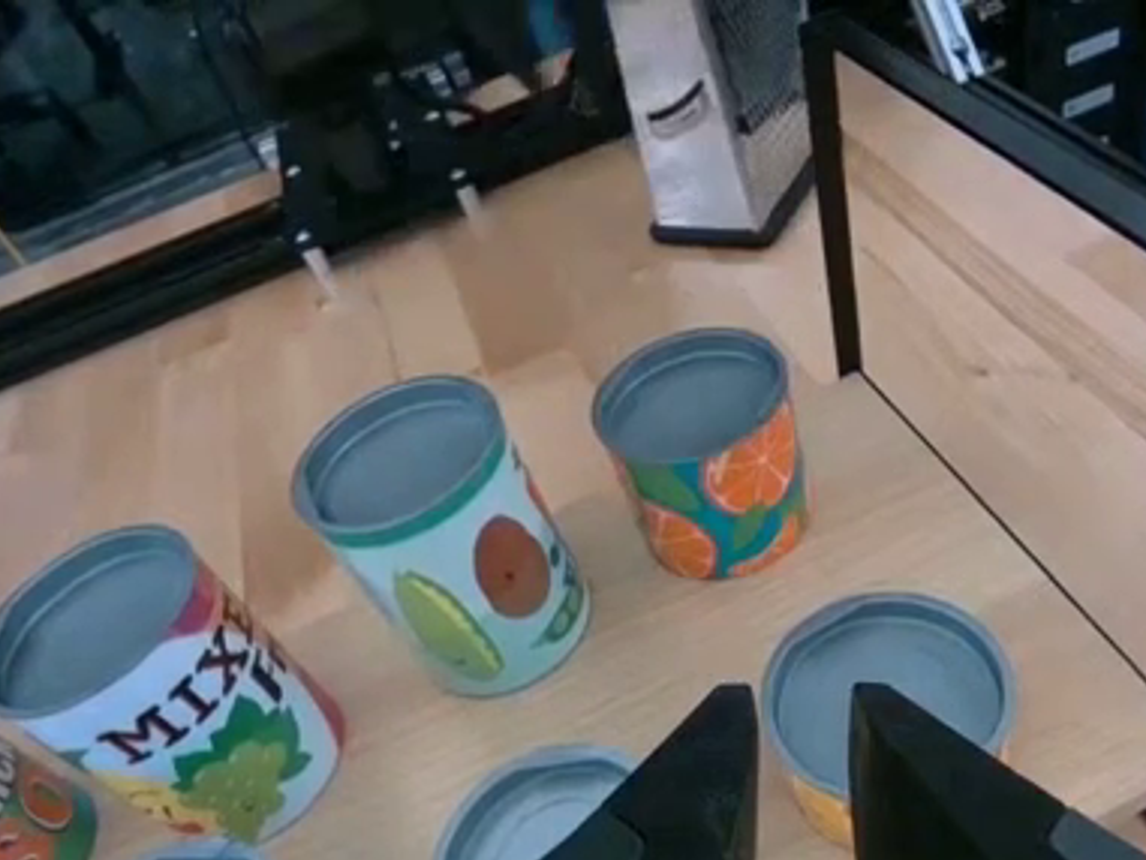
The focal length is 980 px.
Not the pixel distance, the real one: how far is the blue-grey-topped can located at (413, 485) from the colourful label located at (206, 735)? Round it. Answer in a sentence.
Answer: The distance from the blue-grey-topped can located at (413, 485) to the colourful label located at (206, 735) is 9 cm.
Teleop here, how wide is the blue-grey-topped can located at (413, 485) so I can set the jaws? Round it. Answer in a sentence.
Answer: Side to side, the width of the blue-grey-topped can located at (413, 485) is about 6 cm.
In the real world, how long is the blue-grey-topped can located at (413, 485)? Round it. Answer in a sentence.
Answer: Measured end to end, the blue-grey-topped can located at (413, 485) is approximately 10 cm.
